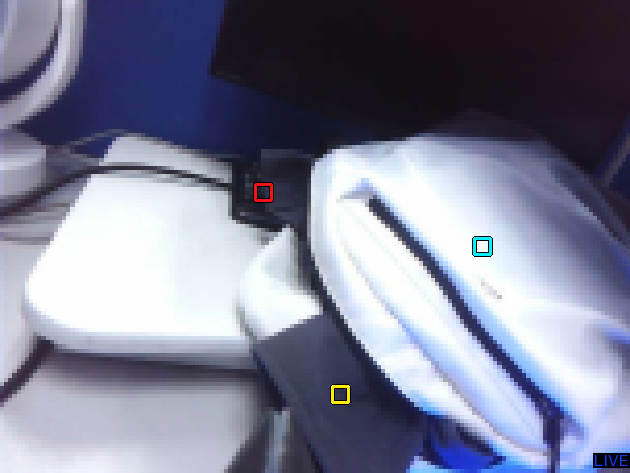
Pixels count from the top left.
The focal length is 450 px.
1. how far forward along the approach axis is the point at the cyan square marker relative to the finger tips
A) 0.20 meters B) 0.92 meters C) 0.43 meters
A
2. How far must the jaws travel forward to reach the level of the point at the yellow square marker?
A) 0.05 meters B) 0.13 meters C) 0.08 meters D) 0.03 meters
B
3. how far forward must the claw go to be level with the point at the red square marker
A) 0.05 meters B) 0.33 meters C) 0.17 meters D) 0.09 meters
B
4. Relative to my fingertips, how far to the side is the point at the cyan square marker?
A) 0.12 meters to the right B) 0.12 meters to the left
A
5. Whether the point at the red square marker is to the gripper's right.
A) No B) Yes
A
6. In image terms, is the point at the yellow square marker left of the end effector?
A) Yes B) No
B
